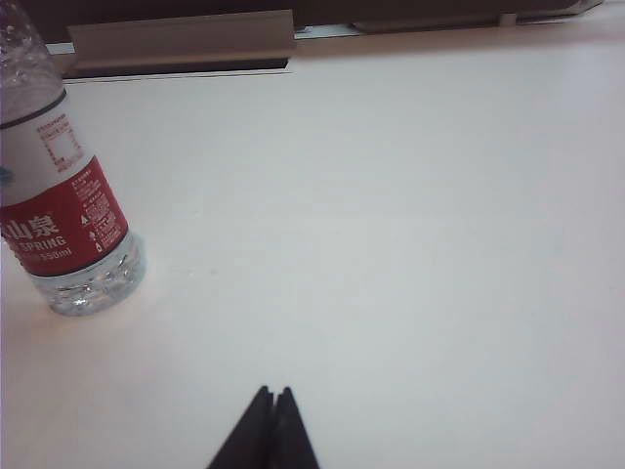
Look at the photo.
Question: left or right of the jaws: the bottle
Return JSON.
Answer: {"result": "left"}

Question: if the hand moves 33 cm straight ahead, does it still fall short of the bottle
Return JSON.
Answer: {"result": false}

